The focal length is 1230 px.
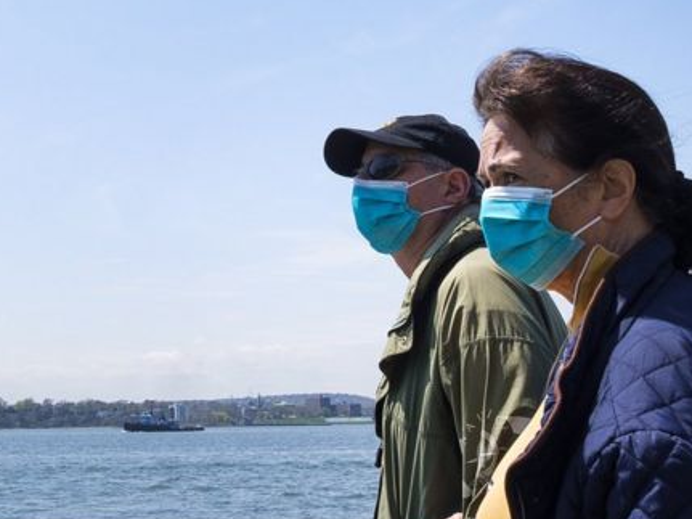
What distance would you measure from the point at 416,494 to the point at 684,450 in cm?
137

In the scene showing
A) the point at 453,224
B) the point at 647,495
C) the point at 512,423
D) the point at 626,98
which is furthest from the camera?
the point at 453,224

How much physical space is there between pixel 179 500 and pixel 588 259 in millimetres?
28388

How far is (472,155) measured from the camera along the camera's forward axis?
3.44 meters

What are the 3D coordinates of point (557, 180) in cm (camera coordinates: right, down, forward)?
(34, -13, 200)

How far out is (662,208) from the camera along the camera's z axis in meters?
1.95

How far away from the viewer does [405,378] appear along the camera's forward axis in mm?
2977

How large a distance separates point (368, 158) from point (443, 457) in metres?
1.02

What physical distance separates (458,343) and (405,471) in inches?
13.4

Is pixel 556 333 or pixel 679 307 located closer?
pixel 679 307

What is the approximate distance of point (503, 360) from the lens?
8.92 ft

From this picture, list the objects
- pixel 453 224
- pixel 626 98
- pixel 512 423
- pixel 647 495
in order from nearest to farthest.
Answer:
1. pixel 647 495
2. pixel 626 98
3. pixel 512 423
4. pixel 453 224

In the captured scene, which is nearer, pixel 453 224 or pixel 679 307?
pixel 679 307

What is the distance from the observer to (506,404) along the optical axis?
2.67 meters

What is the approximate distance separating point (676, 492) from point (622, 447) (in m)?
0.10

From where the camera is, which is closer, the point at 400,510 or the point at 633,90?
the point at 633,90

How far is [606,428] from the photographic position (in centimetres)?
166

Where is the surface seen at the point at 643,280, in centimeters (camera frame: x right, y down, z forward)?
(44, 3, 183)

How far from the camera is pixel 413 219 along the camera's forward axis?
3408 millimetres

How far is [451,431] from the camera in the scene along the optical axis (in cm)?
285

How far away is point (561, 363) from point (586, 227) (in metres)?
0.26

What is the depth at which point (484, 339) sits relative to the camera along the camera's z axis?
2756mm

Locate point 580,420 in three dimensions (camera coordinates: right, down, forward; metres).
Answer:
(0.33, 0.23, 1.75)
